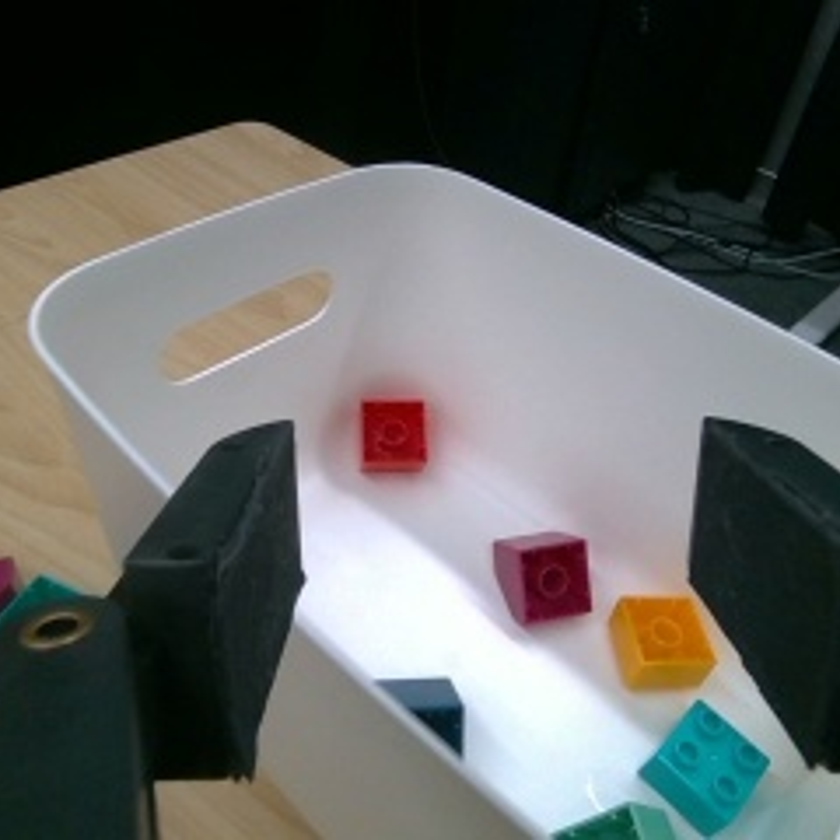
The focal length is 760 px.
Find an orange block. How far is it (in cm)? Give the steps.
Position in the image: (659, 635)
Edge pixels: (614, 642), (708, 642)
Size in the image = 708 - 614 = 94 px
True size ≈ 3.7 cm
Distance = focal length * true size / size in the image = 760 * 3.7 / 94 = 29.9 cm
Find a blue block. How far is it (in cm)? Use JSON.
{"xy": [705, 768], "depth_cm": 26.5}
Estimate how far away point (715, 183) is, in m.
2.233
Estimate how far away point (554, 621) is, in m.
0.326
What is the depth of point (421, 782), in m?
0.151
